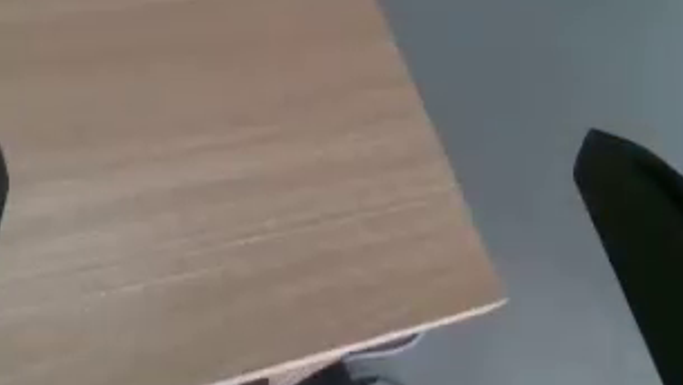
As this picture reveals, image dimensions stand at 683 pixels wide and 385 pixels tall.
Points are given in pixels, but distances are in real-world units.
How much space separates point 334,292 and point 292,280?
29 mm

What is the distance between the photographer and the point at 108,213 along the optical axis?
0.424 metres

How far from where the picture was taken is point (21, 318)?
381 millimetres

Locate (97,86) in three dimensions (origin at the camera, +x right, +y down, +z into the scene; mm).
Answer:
(-157, -69, 453)

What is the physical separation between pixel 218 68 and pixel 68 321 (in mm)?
201

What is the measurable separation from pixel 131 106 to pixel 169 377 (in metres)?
0.173

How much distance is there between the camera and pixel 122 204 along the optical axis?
1.409ft

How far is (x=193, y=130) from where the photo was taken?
0.469 metres

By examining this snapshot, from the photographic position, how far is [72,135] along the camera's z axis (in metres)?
0.434

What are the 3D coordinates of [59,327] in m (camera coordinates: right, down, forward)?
(-0.157, 0.076, 0.388)

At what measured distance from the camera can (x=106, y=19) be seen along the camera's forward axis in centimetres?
47.5

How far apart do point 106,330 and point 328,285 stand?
141 millimetres

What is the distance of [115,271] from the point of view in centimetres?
41.2

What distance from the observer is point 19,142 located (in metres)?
0.418

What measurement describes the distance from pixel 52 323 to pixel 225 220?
0.402 feet

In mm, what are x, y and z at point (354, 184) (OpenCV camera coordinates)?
(7, -5, 503)

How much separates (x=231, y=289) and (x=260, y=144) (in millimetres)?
105

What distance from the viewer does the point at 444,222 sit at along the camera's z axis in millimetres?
519
